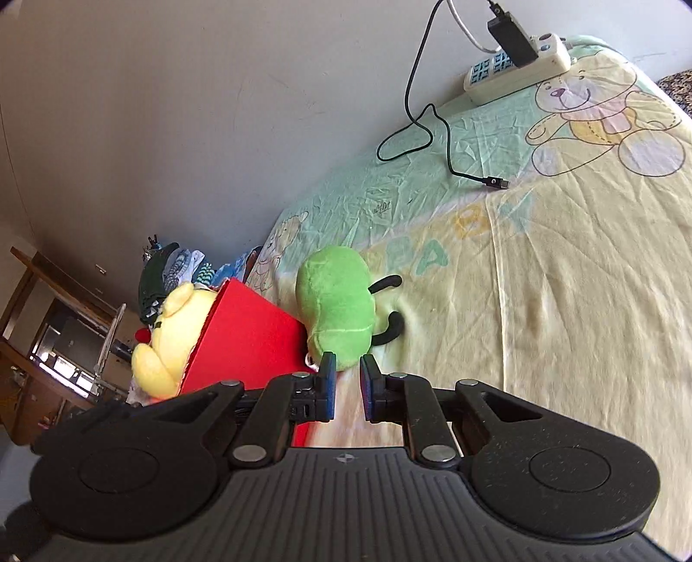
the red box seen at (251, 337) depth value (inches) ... 10.7
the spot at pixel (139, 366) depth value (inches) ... 8.3
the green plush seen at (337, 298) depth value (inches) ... 10.8
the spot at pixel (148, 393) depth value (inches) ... 8.5
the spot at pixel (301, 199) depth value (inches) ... 28.8
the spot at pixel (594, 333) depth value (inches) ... 5.9
